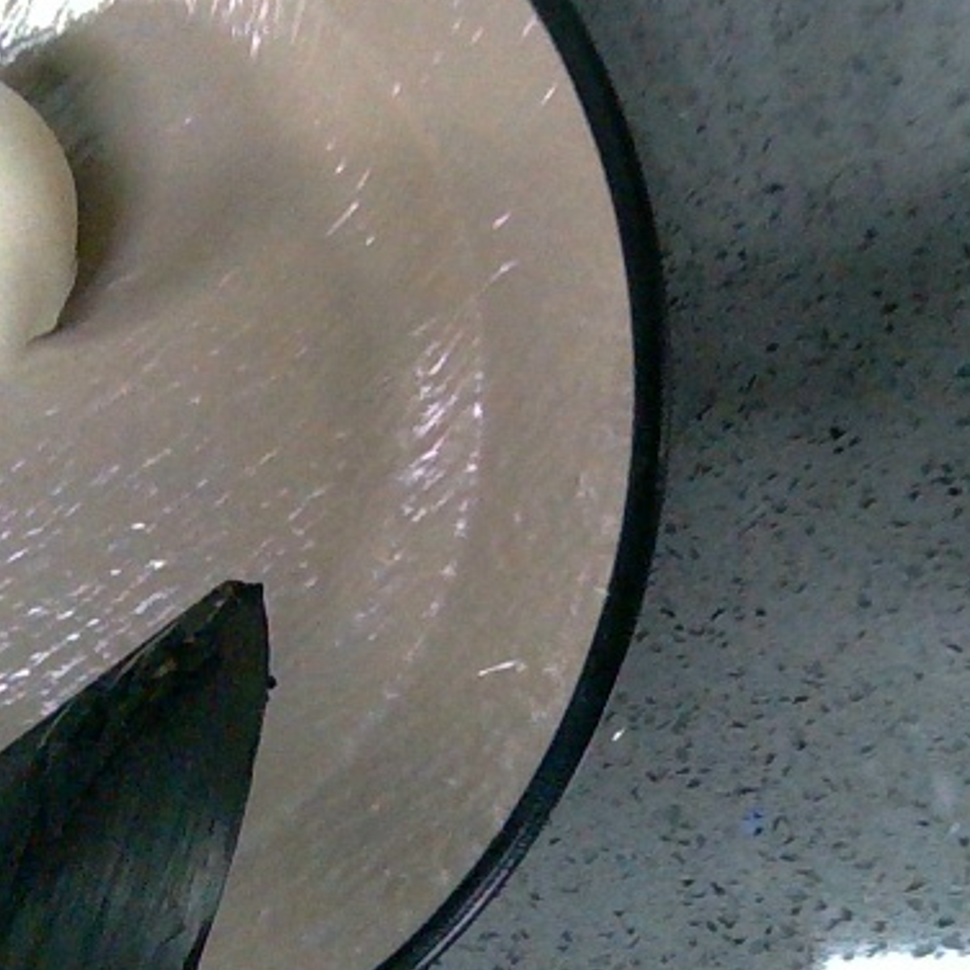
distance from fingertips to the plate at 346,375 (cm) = 9.2
